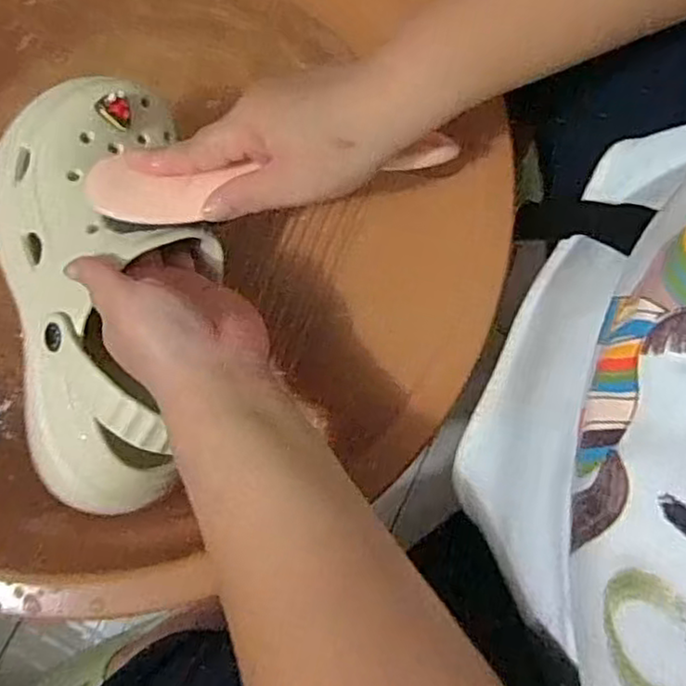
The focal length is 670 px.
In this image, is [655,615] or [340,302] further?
[340,302]

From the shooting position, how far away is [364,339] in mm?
404

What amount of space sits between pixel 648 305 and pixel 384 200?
231mm

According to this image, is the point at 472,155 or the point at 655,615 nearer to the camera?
the point at 655,615

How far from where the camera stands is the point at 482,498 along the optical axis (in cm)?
34.3

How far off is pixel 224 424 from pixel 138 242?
0.422 feet

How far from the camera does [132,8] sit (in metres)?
0.513

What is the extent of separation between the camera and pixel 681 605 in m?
0.181

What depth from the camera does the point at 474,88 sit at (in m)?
0.300

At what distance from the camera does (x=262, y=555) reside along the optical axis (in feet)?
0.876

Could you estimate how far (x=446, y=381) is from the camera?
1.243ft

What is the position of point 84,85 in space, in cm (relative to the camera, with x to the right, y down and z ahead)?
(-16.4, -16.2, 40.4)

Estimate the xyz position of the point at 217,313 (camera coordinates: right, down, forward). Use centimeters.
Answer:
(-6.4, -1.6, 33.7)

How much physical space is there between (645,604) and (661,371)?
0.065 meters

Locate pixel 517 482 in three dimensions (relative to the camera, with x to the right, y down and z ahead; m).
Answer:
(0.078, 0.062, 0.318)

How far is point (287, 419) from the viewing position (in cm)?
31.2

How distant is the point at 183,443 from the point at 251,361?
2.07 inches

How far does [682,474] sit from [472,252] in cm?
22.9

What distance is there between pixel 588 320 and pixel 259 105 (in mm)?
185

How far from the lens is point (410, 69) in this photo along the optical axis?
0.294 meters
